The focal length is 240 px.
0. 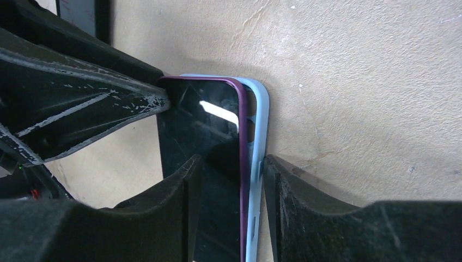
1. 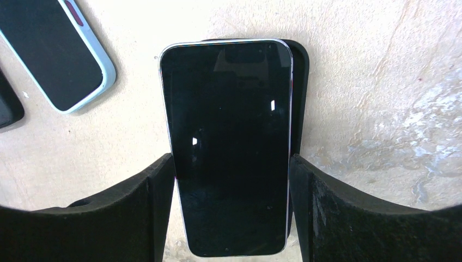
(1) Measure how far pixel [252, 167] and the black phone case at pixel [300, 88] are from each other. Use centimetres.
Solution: 5.5
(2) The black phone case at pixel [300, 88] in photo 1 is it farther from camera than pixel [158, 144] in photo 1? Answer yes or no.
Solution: no
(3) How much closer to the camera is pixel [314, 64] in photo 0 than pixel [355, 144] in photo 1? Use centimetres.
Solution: 3.0
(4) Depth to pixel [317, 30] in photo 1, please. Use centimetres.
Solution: 13.7
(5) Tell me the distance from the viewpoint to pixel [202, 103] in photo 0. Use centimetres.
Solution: 14.4
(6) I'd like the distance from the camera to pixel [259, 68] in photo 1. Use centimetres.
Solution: 12.2
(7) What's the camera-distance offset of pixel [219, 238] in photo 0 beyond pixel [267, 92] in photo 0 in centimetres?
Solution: 2.7
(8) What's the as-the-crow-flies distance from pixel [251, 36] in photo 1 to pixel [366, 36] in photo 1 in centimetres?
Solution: 6.6
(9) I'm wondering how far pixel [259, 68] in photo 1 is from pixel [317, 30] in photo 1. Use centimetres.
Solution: 4.7
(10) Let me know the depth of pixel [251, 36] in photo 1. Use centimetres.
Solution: 14.8
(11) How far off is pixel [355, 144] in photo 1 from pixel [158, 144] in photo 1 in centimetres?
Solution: 15.0
